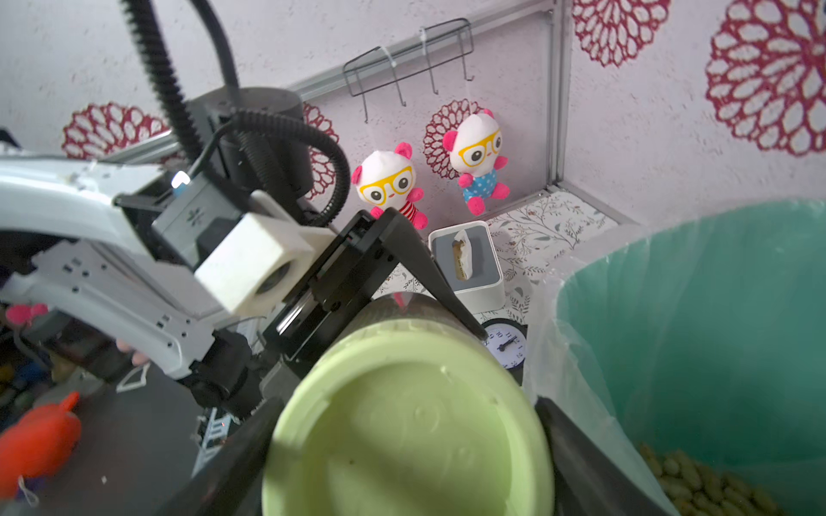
The bin seen at 715,486 - right of the hand or not? (yes/no)
Yes.
Give the up/down error between the gripper's forward axis and the bin seen at 715,486, measured in the wrist camera view.
Down 0.188 metres.
How far to go forward till I'm level with the bin seen at 715,486?
0.076 metres.
